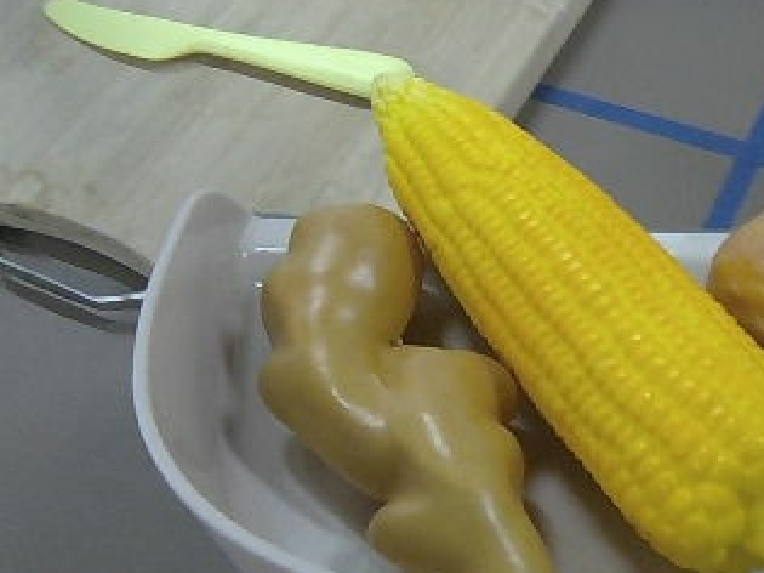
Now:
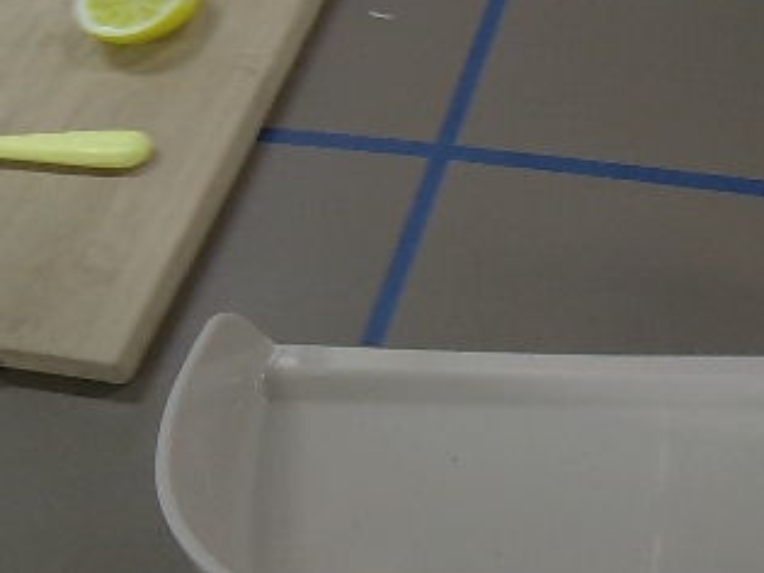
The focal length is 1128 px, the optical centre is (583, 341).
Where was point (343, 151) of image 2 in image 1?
[630, 128]
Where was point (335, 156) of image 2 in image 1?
[621, 132]
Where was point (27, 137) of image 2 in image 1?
[276, 43]
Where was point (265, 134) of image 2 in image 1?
[543, 93]
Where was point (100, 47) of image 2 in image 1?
out of view
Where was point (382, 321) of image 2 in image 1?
hidden
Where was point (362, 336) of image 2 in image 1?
hidden
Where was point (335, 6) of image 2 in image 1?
out of view
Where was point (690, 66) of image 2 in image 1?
out of view
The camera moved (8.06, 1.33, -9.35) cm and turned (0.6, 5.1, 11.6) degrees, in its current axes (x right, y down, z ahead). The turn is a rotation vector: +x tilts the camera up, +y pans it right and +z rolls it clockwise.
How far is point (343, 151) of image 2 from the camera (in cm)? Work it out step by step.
In image 1: (630, 128)
Lens distortion: small
Without the rotation = (630, 128) rotated by (-0.6, -5.1, -11.6) degrees = (488, 145)
Disparity in x = 488 − 343 = 145 px
Pixels from centre = 488 − 583 = -95 px
Depth = (focal length × move right − pixels from centre × move ahead) / disparity = (1128 × 8.06 − (-95) × (-9.35)) / 145 = (9091.68 − 888.25) / 145 = 8203.43 / 145 = 56.6 cm
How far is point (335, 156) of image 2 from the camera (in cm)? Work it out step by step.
In image 1: (621, 132)
Lens distortion: small
Without the rotation = (621, 132) rotated by (-0.6, -5.1, -11.6) degrees = (480, 150)
Disparity in x = 480 − 335 = 145 px
Pixels from centre = 480 − 583 = -103 px
Depth = (focal length × move right − pixels from centre × move ahead) / disparity = (1128 × 8.06 − (-103) × (-9.35)) / 145 = (9091.68 − 963.05) / 145 = 8128.63 / 145 = 56.1 cm
